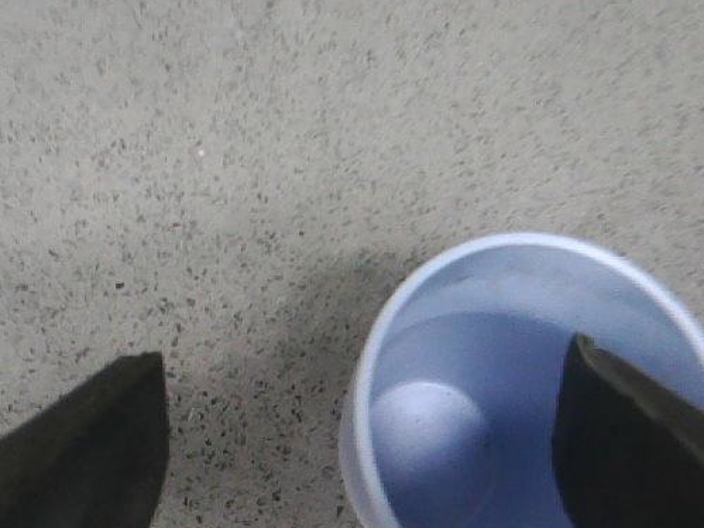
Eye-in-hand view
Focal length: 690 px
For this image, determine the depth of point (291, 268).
Estimated at 25 cm.
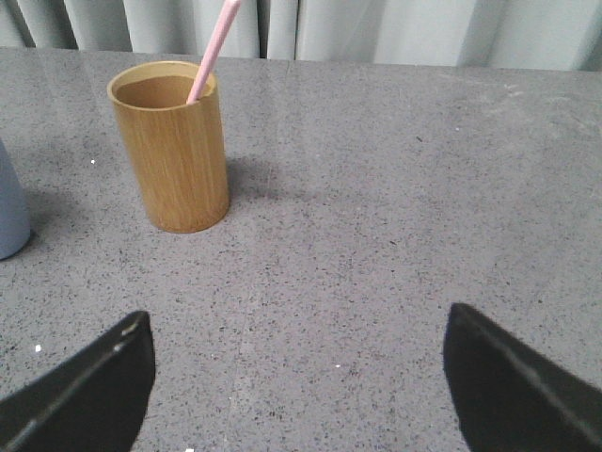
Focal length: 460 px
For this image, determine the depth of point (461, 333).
Estimated at 10 cm.
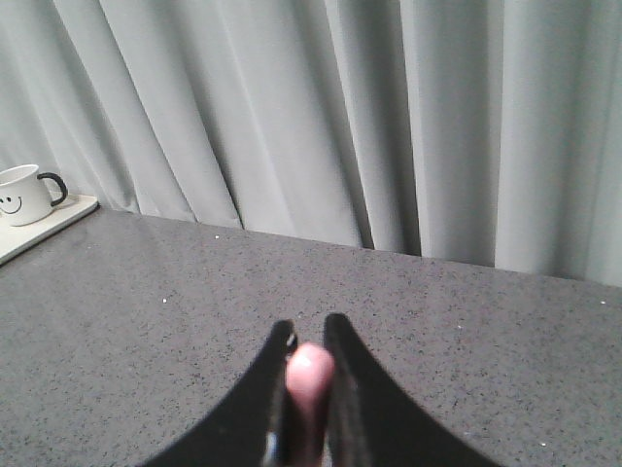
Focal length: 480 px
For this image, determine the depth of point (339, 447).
Estimated at 6 cm.
